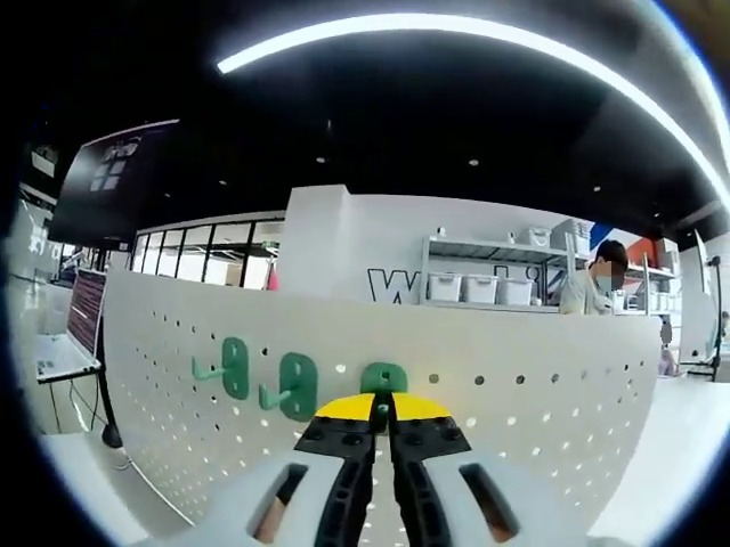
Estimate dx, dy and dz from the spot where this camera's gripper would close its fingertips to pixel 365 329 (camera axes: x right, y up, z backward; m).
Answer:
(-0.019, 0.028, 0.000)

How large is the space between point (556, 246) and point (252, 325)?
2755mm

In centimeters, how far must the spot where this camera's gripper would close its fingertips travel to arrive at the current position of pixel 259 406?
9.5

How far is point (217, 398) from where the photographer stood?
0.136m

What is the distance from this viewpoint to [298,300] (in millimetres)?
136

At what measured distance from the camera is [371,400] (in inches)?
3.89

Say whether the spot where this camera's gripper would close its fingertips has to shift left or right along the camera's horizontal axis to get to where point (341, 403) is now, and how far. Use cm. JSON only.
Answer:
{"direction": "left", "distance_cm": 2.7}

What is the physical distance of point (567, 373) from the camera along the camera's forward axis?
10.7 cm

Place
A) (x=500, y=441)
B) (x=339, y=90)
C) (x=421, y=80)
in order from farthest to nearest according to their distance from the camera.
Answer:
(x=339, y=90) → (x=421, y=80) → (x=500, y=441)

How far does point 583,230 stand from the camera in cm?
200.9

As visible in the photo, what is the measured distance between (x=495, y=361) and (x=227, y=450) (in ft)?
0.684

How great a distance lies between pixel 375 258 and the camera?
8.717 feet

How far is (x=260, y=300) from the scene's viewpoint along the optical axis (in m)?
0.139

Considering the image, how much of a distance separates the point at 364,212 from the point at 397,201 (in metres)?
0.419

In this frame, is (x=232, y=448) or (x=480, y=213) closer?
(x=232, y=448)

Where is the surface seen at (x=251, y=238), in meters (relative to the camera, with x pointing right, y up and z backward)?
(-2.093, 0.676, -3.532)

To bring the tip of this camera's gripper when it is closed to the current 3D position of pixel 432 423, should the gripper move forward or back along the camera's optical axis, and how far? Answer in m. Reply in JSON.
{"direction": "back", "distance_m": 0.047}

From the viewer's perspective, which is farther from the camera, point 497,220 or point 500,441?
point 497,220

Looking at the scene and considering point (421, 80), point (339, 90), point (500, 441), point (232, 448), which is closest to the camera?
point (500, 441)

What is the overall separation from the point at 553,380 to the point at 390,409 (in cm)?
10.0

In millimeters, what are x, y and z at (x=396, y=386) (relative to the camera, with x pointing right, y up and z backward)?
(9, -57, -119)

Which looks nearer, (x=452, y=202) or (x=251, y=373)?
(x=251, y=373)

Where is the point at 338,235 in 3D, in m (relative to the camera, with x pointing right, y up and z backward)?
(-0.455, 0.497, -2.635)

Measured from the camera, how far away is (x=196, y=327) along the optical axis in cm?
14.6

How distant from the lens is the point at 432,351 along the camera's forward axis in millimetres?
121

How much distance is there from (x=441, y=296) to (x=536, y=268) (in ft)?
4.626

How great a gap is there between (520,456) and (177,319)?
27.8 centimetres
